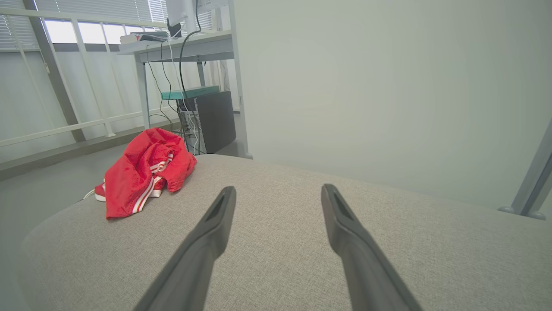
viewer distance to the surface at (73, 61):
190.7cm.
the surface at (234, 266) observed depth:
27.3cm.
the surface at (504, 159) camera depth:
54.6cm.
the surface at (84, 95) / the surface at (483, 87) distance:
291.9cm.
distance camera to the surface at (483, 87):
51.7cm.
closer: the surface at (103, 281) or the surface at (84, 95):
The surface at (103, 281).
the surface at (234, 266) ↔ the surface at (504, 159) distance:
74.2cm.
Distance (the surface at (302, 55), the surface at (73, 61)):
241.0cm.
